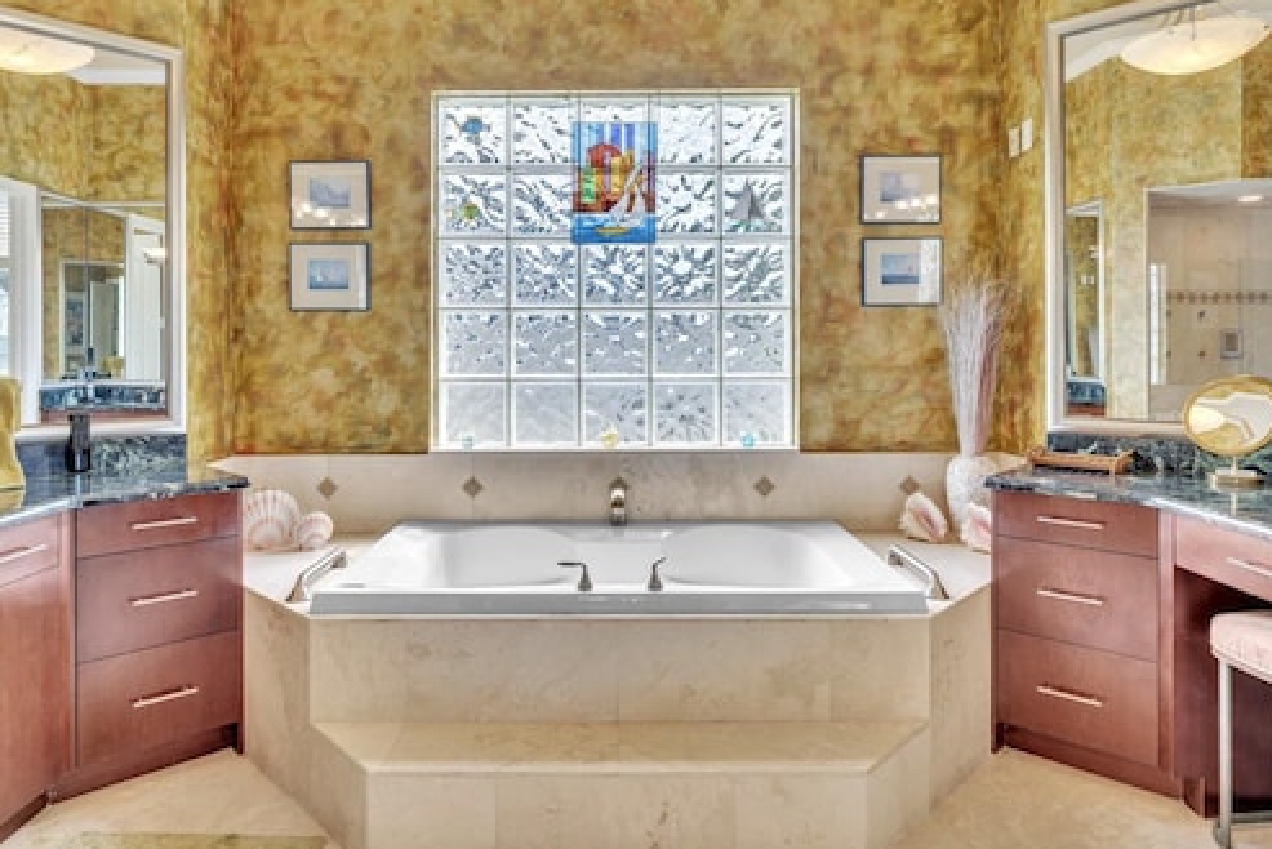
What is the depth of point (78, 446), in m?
2.758
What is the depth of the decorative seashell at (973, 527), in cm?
289.3
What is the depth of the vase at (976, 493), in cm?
306.2
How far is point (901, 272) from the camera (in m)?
3.336
